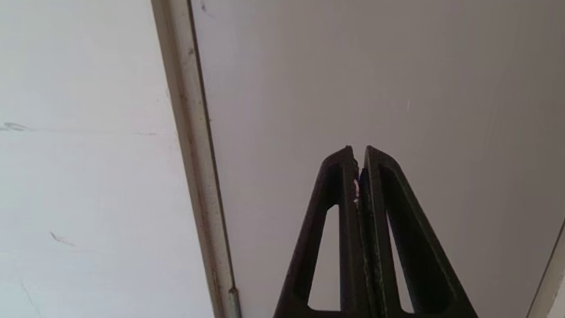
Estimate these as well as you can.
[request] Which of the two, the surface at (481, 274) or the surface at (180, 114), is further from the camera?
[reply] The surface at (481, 274)
[request] Depth of the surface at (255, 89) from the viewer?
[reply] 64.1 centimetres
[request] i need the depth for the surface at (364, 119)
[reply] 64.3 centimetres
[request] How far does the camera sit from the surface at (290, 88)?
[reply] 63.2 centimetres
[request] Need depth of the surface at (123, 131) from the camera.
[reply] 66.6 centimetres
[request] What distance is the surface at (526, 6) from the camera at?
[reply] 53.8 centimetres
